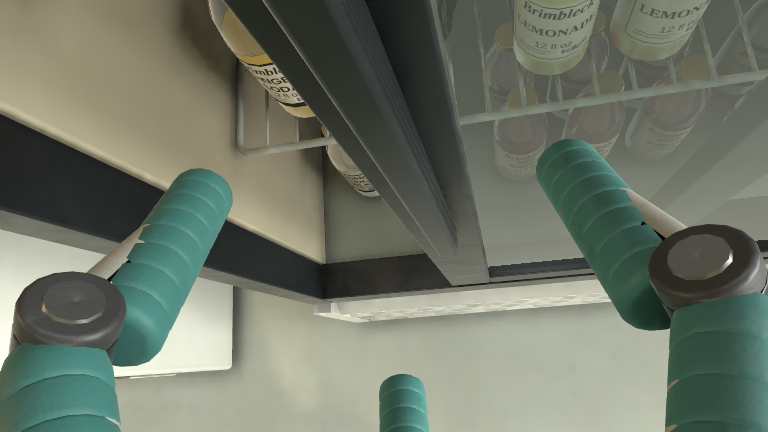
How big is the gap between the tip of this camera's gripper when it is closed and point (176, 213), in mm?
52

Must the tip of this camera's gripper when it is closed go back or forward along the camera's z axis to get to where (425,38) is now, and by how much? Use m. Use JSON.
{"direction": "forward", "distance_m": 0.020}

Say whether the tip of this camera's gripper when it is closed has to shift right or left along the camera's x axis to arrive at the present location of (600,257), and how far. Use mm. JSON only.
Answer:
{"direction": "right", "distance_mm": 34}

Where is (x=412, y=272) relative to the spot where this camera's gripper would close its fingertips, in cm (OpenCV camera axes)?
(3.7, 6.2, 57.9)

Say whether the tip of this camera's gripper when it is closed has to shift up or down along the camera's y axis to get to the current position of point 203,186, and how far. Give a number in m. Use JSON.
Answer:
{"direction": "up", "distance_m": 0.021}

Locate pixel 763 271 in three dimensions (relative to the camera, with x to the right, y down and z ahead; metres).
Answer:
(0.049, 0.007, 0.068)

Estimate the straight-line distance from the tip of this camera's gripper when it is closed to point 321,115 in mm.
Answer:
84

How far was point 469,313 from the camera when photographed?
3.234 ft

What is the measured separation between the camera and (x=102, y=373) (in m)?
0.07

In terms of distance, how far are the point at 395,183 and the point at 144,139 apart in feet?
0.82

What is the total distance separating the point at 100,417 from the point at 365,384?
0.97 metres

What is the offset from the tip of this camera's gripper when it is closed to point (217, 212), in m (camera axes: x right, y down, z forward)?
(-0.037, -0.015, -0.017)

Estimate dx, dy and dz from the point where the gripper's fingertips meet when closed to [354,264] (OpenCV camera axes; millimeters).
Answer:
(-43, 53, 600)

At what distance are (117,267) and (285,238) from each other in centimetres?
52.9

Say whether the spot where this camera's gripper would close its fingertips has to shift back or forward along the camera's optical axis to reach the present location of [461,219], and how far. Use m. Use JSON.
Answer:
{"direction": "forward", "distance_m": 0.223}

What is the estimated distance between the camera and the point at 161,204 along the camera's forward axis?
0.345 feet

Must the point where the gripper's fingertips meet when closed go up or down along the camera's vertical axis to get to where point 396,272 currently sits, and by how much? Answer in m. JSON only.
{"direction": "down", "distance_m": 0.062}

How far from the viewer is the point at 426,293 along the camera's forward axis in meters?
0.74

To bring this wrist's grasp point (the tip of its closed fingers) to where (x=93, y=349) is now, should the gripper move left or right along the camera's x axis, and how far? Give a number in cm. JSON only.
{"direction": "left", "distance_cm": 4.2}

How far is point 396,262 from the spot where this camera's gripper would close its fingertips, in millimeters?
589
